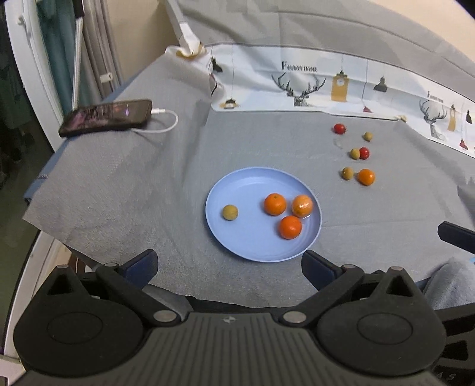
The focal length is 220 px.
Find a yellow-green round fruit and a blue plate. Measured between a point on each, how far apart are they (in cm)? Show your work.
Yellow-green round fruit: pixel (230, 212), depth ≈ 36.2 cm
Blue plate: pixel (251, 236), depth ≈ 35.3 cm
Gap in the image plane ≈ 5.2 cm
Depth gap = 36.2 - 35.3 = 0.9 cm
Straight-line distance = sqrt(gap in the image plane^2 + depth gap^2) = sqrt(5.2^2 + 0.9^2) = 5.3 cm
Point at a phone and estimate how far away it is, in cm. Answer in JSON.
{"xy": [127, 114], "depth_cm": 30.2}
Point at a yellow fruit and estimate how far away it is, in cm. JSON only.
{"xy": [347, 173], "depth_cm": 43.7}
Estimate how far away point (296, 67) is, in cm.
60.9
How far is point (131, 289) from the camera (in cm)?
7.3
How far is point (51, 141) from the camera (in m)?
0.763
